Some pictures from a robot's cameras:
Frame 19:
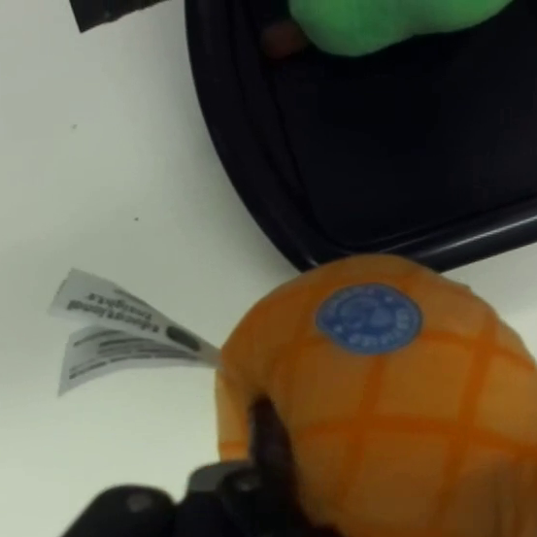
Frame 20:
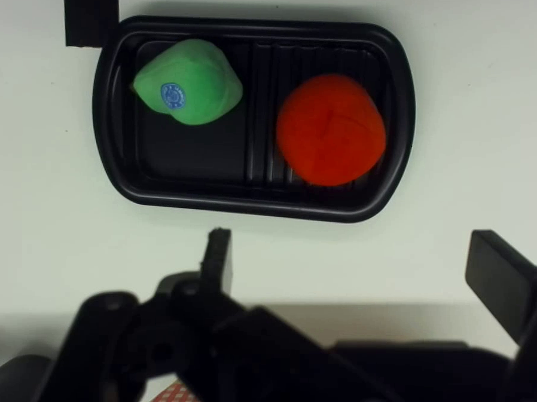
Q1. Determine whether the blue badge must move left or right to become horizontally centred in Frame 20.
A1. Right

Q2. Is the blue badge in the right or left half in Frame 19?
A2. Right

